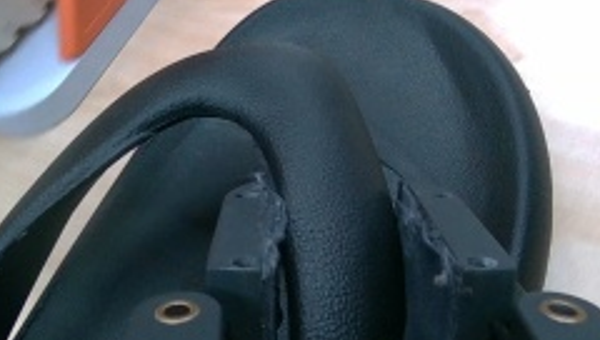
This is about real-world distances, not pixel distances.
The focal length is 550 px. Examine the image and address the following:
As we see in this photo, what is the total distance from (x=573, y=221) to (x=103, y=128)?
125 millimetres

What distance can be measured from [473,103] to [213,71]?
0.070 meters

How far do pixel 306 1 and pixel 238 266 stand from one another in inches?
4.98

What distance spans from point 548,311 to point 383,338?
0.079ft

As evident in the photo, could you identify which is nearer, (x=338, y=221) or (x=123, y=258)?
(x=338, y=221)

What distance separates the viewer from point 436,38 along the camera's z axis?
0.156 m

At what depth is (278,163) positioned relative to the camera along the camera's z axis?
3.53 inches

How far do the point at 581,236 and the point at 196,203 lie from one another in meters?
0.104

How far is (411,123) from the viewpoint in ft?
0.465

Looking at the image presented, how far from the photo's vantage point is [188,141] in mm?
154

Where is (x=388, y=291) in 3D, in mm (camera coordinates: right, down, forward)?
(14, 19, 84)

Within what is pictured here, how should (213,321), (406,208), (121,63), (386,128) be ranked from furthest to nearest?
(121,63) → (386,128) → (406,208) → (213,321)

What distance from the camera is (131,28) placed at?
0.214 m

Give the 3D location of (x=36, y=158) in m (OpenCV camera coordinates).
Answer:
(-0.092, -0.004, 0.188)

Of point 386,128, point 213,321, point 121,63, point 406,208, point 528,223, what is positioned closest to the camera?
point 213,321

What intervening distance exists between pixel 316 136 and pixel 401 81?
0.068 m

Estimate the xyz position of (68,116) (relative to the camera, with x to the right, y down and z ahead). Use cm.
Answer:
(-8.3, -1.9, 19.6)

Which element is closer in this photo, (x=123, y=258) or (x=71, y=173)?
(x=71, y=173)

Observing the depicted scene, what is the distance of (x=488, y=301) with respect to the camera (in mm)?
70

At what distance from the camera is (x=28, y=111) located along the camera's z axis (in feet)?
0.609

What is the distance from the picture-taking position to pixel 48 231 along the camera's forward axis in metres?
0.116

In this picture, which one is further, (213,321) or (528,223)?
(528,223)

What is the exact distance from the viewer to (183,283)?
0.124 meters
